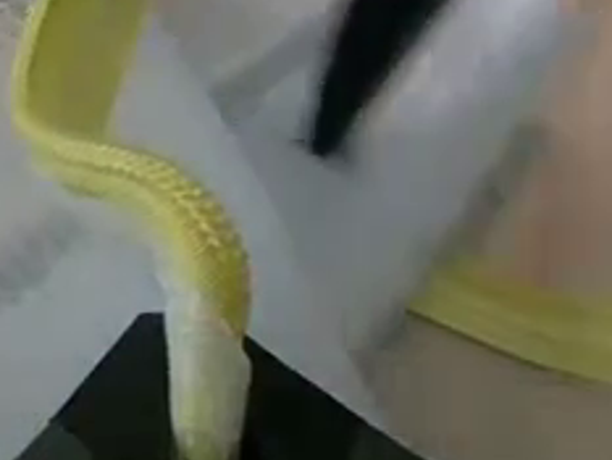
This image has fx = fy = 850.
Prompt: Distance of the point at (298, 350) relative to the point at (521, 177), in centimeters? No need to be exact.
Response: Somewhere around 10 centimeters.

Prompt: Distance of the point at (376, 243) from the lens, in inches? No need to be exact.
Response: The camera is 7 inches from the point at (376, 243).

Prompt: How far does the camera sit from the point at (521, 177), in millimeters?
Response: I'd estimate 219 millimeters.

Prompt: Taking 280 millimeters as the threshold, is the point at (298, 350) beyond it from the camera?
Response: no

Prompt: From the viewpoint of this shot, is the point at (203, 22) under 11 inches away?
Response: yes

